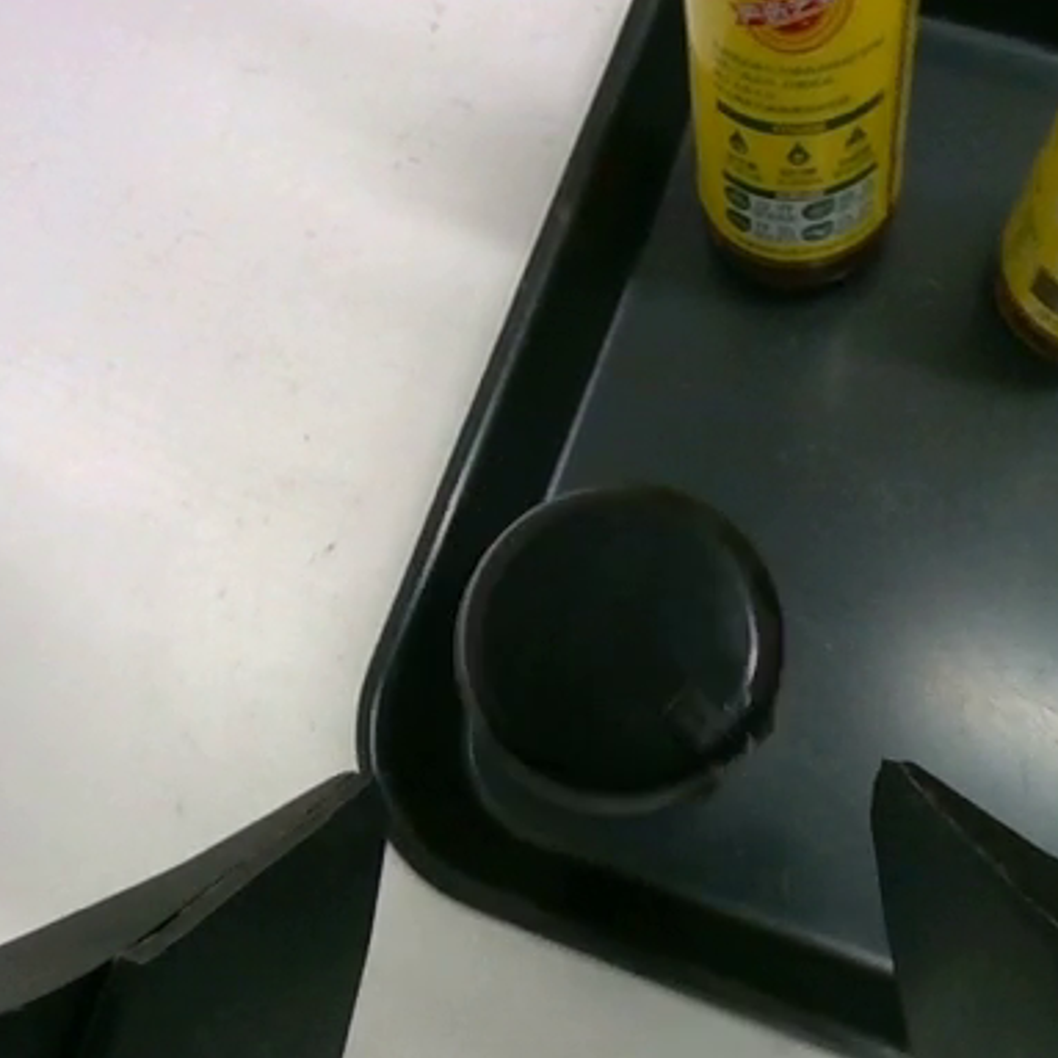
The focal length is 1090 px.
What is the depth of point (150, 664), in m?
0.253
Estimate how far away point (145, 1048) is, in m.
0.083
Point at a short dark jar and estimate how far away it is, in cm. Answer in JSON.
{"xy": [617, 645], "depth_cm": 13.4}
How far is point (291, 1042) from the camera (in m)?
0.113
